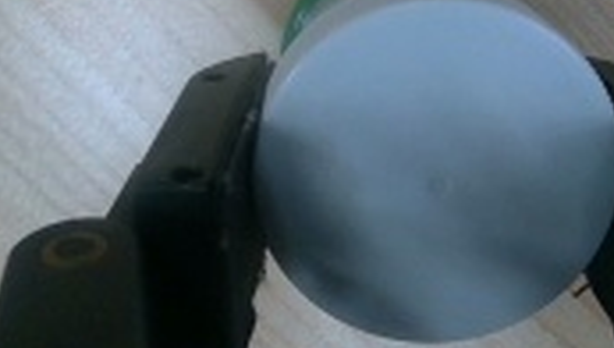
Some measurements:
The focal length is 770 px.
Operator: So how far is the point at [108, 250] from the small round jar located at [438, 168]?
1) 2.8 inches 2) 1.3 inches
Robot: 2)
Operator: Camera distance of the point at [55, 207]?
1) 5.8 inches 2) 9.5 inches
Robot: 1)
Operator: Let me check the distance from the point at [275, 23] to the point at [55, 207].
1) 2.1 inches 2) 1.1 inches
Robot: 1)
Operator: Check if the point at [1, 218] is closer to camera than the small round jar located at [438, 168].
1) No 2) Yes
Robot: 1)
Operator: Tell which is farther away: the point at [108, 250] or the point at [275, 23].
1) the point at [108, 250] 2) the point at [275, 23]
Robot: 2)
Operator: Depth estimate for the point at [605, 342], please.
1) 2.9 inches 2) 1.4 inches 3) 13.1 inches 4) 6.2 inches
Robot: 4)
